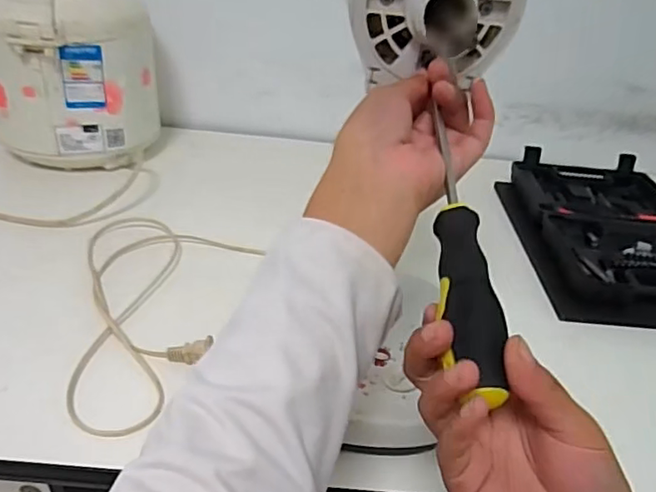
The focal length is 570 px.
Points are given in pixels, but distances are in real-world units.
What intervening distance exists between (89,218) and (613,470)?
0.625 m

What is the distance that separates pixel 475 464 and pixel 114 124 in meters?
0.693

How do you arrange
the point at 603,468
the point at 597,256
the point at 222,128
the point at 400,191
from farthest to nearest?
the point at 222,128
the point at 597,256
the point at 400,191
the point at 603,468

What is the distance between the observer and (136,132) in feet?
2.729

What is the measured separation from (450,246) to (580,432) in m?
0.104

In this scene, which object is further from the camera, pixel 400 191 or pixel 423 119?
pixel 423 119

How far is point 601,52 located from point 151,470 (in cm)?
95.6

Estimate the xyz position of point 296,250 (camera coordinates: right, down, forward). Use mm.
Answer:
(-15, 4, 269)

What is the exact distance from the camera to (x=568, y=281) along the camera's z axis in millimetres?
651

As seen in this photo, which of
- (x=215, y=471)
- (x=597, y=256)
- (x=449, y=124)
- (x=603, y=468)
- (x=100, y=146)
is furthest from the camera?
(x=100, y=146)

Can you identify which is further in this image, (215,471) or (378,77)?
(378,77)

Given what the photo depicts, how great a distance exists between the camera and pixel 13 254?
0.619 metres

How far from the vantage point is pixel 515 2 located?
1.214ft

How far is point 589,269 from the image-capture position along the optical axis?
2.158 feet

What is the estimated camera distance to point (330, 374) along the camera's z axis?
0.812 ft

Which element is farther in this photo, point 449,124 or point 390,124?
point 449,124

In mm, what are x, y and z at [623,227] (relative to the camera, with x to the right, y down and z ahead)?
(375, -18, 751)

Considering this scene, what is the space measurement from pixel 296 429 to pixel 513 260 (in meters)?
0.566

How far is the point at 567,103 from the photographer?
981 mm

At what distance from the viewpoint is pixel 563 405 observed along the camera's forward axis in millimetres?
239

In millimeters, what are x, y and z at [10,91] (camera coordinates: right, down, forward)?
(-396, -186, 743)

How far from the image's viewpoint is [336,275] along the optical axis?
0.261 m

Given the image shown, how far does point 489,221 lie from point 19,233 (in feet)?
1.975
